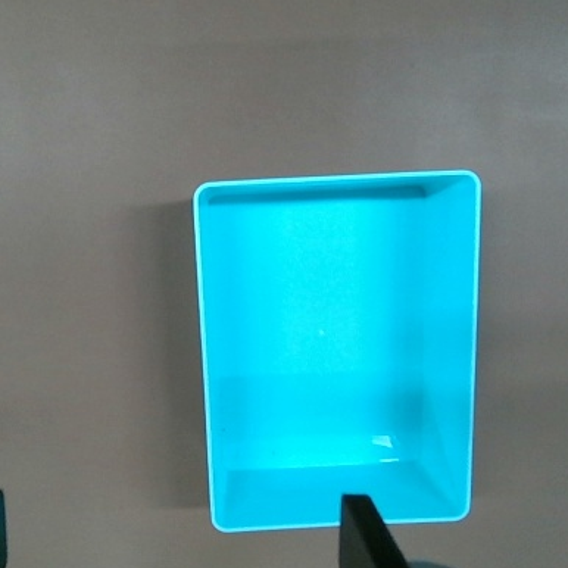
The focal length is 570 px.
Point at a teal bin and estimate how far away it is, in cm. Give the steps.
Location: (337, 280)
Opposite edges: (204, 357), (474, 344)
Size in pixels = √((474 - 204)² + (357 - 344)²) = 270 px
Actual size ≈ 26.3 cm
Distance from the camera = focal length · actual size / size in pixels = 570 · 26.3 / 270 = 55.5 cm
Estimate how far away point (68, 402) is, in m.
0.612
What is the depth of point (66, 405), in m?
0.613
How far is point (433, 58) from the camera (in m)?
0.547
